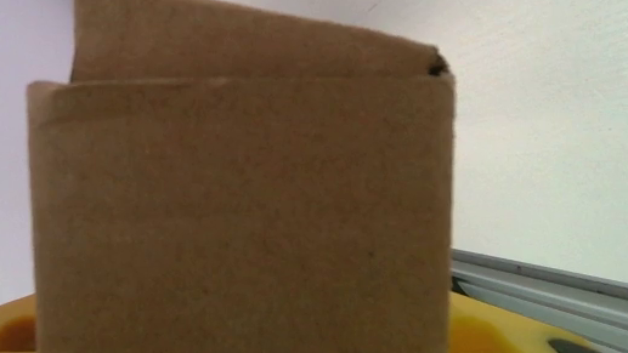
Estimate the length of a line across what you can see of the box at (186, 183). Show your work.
Real size ≈ 4.6 cm
Opposite edges: (30, 183), (451, 183)
Apparent size = 451 - 30 = 421 px
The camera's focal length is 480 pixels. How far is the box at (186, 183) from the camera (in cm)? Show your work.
Distance = focal length · real size / apparent size = 480 · 4.6 / 421 = 5.2 cm
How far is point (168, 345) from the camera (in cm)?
5.1
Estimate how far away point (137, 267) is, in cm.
5.1
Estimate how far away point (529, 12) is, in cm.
17.5
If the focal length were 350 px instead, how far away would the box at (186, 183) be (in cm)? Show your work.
Distance = focal length · real size / apparent size = 350 · 4.6 / 421 = 3.8 cm
